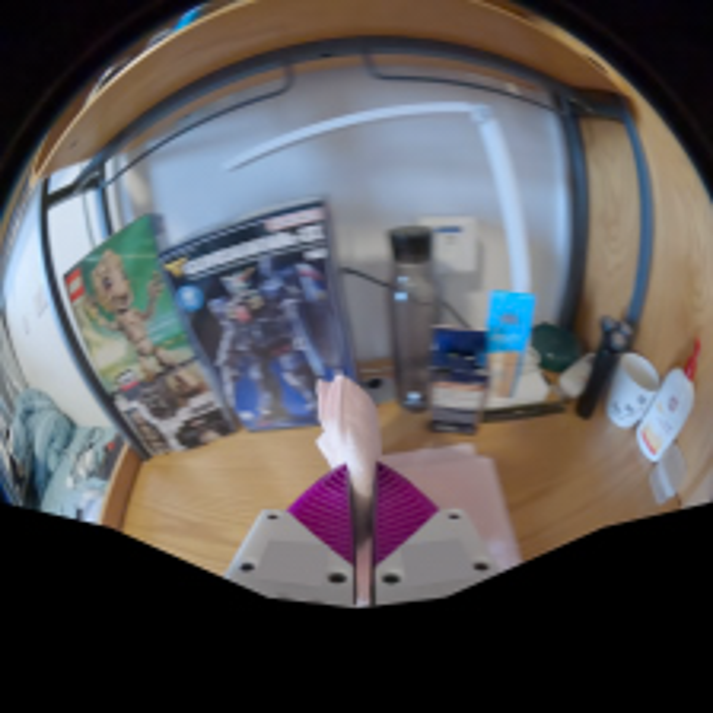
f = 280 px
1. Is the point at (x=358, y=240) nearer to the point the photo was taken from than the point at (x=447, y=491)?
no
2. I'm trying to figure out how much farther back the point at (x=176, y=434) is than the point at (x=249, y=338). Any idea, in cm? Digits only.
7.3
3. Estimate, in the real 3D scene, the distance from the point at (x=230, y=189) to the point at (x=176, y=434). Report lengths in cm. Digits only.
41.1
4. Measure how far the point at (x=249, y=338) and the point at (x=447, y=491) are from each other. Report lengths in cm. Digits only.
29.1
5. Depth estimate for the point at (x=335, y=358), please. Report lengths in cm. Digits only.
33.4
